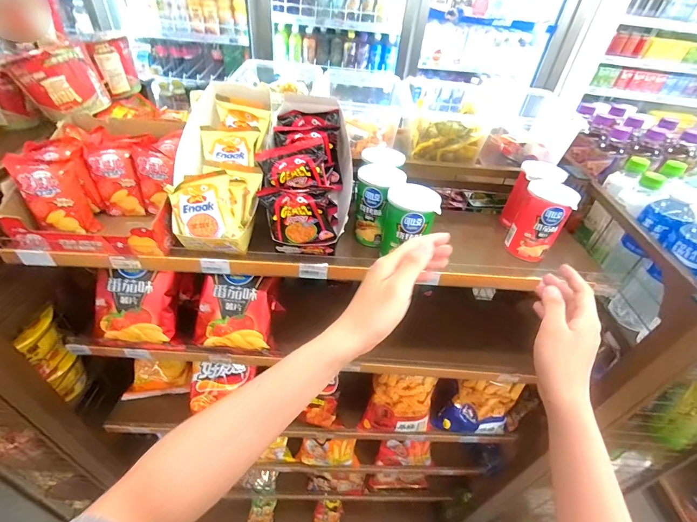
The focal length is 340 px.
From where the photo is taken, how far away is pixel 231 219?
0.517 m

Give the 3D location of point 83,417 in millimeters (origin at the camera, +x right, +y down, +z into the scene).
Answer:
(-596, 352, 774)

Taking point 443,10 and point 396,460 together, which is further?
point 443,10

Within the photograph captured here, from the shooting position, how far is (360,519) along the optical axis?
1.420m

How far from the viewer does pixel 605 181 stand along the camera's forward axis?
0.661 meters

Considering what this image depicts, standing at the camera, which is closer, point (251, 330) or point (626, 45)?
point (251, 330)

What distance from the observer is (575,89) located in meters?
1.983

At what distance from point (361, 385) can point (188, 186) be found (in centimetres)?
79.1

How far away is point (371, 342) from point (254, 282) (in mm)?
353

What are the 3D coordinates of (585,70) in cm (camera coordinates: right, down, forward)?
(132.2, -106.6, 192.4)

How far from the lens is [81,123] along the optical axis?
24.20 inches

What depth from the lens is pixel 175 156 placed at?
0.537m

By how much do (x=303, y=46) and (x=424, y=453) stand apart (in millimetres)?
2139

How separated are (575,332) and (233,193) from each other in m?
0.478

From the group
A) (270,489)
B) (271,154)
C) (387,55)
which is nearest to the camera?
(271,154)

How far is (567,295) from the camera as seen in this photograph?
425 mm

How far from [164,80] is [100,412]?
55.59 inches

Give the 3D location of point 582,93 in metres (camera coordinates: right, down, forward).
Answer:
(1.350, -0.967, 1.987)

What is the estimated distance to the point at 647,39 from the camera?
1892mm

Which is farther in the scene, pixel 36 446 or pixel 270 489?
pixel 270 489

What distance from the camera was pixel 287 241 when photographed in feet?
1.677

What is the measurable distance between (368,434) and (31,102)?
101.6 centimetres

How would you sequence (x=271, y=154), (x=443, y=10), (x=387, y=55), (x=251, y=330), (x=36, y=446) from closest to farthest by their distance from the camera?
(x=271, y=154)
(x=251, y=330)
(x=36, y=446)
(x=443, y=10)
(x=387, y=55)
